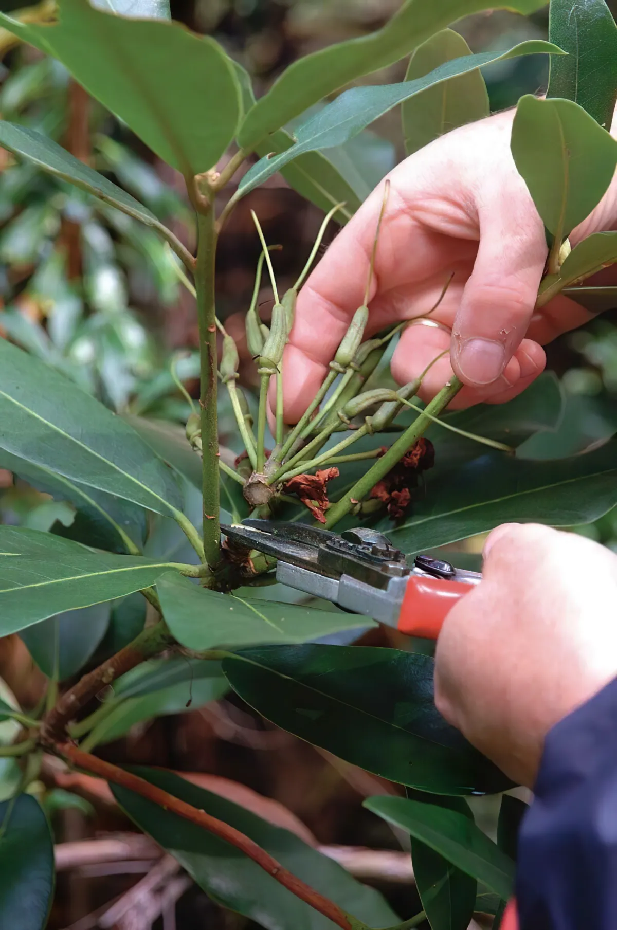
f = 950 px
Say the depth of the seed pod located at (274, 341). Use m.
about 0.356 m
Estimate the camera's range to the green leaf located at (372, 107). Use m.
about 0.292 m
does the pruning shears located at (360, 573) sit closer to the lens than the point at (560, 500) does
yes
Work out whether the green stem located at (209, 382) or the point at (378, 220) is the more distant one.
the point at (378, 220)
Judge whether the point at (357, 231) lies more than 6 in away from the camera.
yes
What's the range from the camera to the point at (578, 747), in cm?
about 24.2 cm
